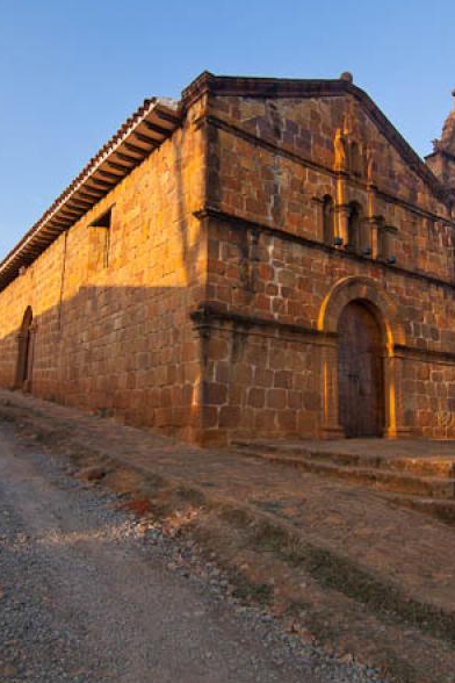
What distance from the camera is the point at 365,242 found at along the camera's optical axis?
1094 cm

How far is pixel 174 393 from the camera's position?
868cm

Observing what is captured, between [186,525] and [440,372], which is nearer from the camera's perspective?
[186,525]

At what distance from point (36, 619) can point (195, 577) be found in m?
1.08

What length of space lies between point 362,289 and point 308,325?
1.80 m

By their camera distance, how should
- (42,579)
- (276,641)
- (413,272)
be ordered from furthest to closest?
(413,272)
(42,579)
(276,641)

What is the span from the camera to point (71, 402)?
12944mm

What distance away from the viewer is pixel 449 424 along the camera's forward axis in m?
11.8

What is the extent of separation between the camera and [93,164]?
11.4 meters

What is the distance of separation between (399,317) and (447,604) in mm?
8634

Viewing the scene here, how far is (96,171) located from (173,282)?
3.82m

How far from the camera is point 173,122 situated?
375 inches

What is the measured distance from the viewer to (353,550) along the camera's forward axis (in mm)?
3736

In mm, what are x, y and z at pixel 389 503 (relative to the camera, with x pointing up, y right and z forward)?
(-1443, 1451, 4863)

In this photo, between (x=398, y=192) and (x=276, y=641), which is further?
(x=398, y=192)

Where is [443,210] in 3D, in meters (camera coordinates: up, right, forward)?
(3.21, 5.31, 13.04)

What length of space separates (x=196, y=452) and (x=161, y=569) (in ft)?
12.1

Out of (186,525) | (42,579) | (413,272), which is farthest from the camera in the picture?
(413,272)

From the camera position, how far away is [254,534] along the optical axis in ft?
13.4

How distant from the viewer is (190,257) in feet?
28.7

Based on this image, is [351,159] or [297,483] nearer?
[297,483]

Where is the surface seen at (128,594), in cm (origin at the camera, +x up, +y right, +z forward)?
(-152, -59, 336)

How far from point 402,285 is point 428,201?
267 centimetres
